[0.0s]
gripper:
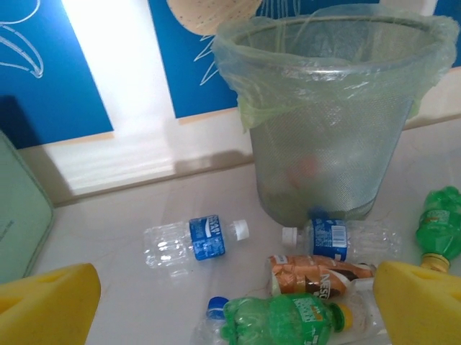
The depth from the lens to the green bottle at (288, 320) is 11.3 in.
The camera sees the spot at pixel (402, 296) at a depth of 3.1 in.
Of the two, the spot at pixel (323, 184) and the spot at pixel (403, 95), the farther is the spot at pixel (323, 184).
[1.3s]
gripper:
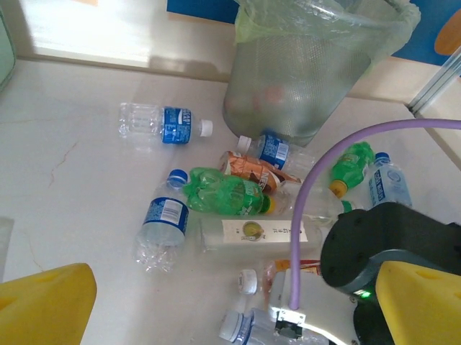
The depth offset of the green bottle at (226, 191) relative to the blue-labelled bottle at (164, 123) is -3.6 in.
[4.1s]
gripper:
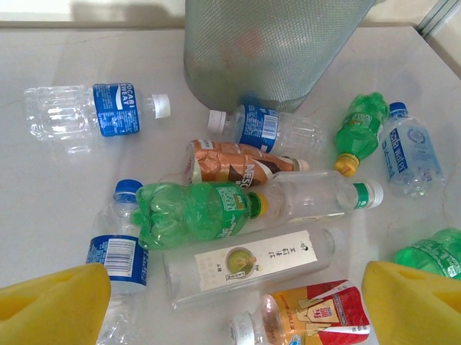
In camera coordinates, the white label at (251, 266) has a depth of 10.7 in.
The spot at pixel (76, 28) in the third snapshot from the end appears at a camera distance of 17.6 in.
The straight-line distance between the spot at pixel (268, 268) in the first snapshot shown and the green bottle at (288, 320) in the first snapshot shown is 3.4 in.
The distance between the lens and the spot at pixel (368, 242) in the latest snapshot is 14.9 in.
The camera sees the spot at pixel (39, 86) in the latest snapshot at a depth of 15.3 in.
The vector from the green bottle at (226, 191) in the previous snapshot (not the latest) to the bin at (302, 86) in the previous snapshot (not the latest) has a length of 8.3 in.
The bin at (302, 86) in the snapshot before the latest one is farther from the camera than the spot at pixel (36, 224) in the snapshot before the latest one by 3.1 in.
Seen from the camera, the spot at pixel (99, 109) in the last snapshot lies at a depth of 12.7 in.
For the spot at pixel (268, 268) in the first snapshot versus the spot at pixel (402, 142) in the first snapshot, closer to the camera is the spot at pixel (268, 268) in the first snapshot.
